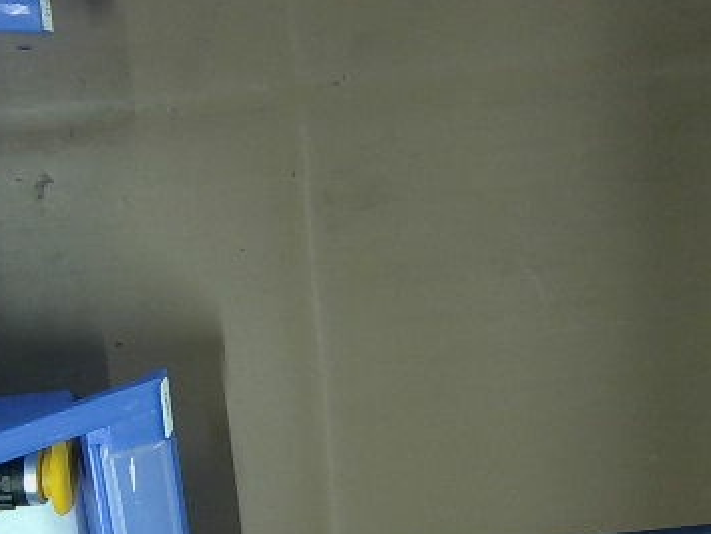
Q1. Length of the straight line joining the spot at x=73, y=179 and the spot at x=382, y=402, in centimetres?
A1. 18.2 centimetres

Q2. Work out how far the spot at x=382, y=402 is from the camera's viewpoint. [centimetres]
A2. 45.6 centimetres

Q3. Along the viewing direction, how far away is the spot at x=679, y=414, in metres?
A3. 0.470 metres

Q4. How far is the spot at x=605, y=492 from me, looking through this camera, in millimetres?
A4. 474 millimetres

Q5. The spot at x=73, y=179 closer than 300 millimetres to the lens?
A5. No

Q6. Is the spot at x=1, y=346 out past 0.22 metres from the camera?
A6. Yes

